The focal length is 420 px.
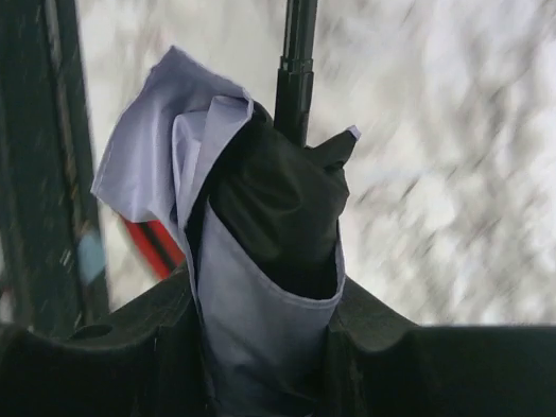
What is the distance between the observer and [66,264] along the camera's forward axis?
1.134ft

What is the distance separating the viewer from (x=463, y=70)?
0.292 metres

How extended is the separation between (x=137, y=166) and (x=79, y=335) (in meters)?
0.040

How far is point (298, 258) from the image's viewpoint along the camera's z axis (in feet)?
0.274

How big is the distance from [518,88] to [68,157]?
347 mm

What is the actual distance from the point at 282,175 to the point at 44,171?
323 mm

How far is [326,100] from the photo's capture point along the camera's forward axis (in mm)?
306

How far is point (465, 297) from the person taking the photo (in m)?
0.303

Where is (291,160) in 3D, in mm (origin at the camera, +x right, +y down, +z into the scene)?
(3, -10, 85)

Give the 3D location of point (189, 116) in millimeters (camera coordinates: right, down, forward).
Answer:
(-20, -20, 92)

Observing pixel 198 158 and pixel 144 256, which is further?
pixel 144 256

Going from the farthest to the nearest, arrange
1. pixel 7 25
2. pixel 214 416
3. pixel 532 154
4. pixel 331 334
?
1. pixel 7 25
2. pixel 532 154
3. pixel 214 416
4. pixel 331 334

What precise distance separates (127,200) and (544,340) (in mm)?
87

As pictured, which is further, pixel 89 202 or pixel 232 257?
pixel 89 202

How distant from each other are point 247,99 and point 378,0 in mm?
258

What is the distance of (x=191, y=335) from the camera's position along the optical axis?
0.086m

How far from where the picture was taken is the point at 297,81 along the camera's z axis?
9.1cm

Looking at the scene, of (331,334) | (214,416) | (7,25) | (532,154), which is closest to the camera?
(331,334)

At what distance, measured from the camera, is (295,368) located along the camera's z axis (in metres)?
0.088

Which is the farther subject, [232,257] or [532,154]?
[532,154]

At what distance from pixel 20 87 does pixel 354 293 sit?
353 millimetres

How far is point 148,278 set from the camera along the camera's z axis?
1.095 ft

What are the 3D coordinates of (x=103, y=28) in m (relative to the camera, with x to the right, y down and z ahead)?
(-0.138, -0.143, 0.325)
